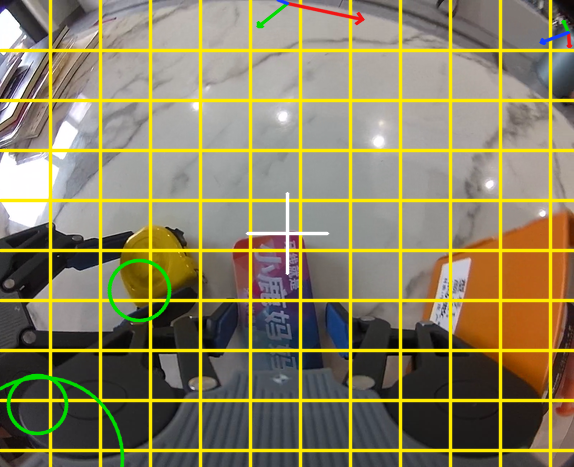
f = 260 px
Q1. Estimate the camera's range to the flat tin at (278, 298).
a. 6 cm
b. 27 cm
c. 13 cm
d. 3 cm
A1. c

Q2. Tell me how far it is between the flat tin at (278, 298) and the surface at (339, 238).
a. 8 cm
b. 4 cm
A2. a

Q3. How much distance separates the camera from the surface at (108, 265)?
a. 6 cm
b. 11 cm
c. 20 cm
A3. c

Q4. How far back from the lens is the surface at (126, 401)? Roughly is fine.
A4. 4 cm

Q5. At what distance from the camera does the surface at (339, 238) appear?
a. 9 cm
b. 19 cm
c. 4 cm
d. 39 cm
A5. b

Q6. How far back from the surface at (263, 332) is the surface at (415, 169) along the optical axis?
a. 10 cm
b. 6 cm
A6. b

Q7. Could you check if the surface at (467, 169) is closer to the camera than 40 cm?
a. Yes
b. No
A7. a

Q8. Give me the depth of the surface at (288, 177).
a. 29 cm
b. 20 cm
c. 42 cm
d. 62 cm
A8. b

